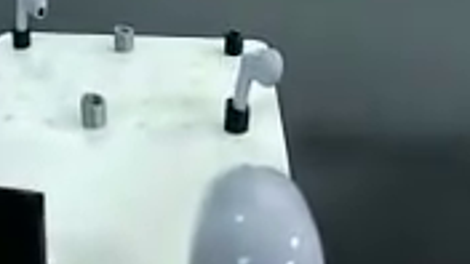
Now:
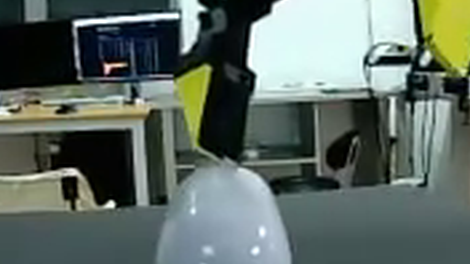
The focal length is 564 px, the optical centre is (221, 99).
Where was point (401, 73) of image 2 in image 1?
out of view
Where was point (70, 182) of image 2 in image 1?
out of view
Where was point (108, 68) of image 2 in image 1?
out of view
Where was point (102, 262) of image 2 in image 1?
out of view
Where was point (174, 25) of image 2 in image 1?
out of view
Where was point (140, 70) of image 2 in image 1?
out of view
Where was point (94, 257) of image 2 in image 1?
out of view
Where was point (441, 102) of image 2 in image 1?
out of view
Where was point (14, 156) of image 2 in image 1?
out of view
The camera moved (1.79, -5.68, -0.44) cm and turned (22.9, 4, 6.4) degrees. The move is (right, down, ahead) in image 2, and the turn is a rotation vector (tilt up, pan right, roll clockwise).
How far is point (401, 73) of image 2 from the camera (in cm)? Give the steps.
Match in image 1: out of view, so can't triangulate
Estimated depth ≈ 250.0 cm
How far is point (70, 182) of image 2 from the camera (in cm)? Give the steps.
Match in image 1: out of view, so can't triangulate
Estimated depth ≈ 145.3 cm
